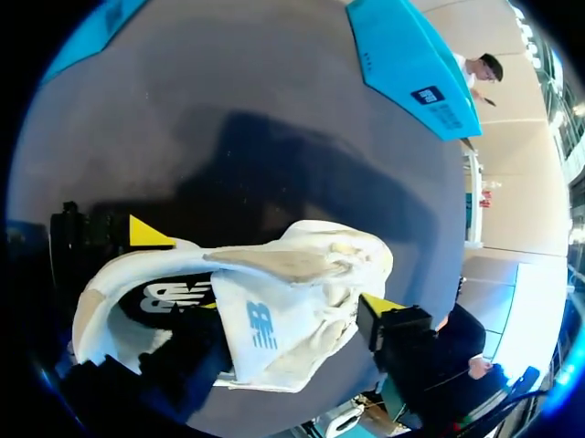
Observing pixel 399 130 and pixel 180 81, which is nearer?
pixel 180 81

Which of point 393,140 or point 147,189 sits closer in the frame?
point 147,189

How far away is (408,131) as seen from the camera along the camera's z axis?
12.29 inches

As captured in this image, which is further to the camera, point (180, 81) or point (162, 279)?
point (180, 81)

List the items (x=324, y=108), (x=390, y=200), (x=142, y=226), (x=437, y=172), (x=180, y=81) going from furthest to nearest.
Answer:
1. (x=437, y=172)
2. (x=390, y=200)
3. (x=324, y=108)
4. (x=180, y=81)
5. (x=142, y=226)

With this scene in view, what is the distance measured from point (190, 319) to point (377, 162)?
28.5cm

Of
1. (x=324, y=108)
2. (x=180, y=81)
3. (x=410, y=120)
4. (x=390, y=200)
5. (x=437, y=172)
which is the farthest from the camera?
(x=437, y=172)

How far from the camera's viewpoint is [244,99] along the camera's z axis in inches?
6.30

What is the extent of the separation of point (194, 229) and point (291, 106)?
6.47 inches

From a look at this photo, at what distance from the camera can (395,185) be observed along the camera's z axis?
290 mm

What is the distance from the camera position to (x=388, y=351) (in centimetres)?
6.4

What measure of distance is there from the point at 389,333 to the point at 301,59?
11.61 inches

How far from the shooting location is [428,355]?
0.160 feet

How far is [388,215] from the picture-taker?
0.930ft

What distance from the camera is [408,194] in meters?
0.314

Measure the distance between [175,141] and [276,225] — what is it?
12.9cm

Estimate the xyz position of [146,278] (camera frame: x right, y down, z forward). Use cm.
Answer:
(-10.0, 3.4, 8.7)

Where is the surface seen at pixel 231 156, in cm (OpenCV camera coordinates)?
(-6.8, -6.3, 16.2)

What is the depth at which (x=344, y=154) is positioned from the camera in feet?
0.752

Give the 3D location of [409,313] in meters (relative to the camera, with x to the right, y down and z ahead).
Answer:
(0.051, 0.044, 0.077)

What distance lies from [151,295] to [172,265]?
38mm

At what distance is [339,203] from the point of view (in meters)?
0.230

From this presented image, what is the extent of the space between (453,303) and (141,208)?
1037 mm
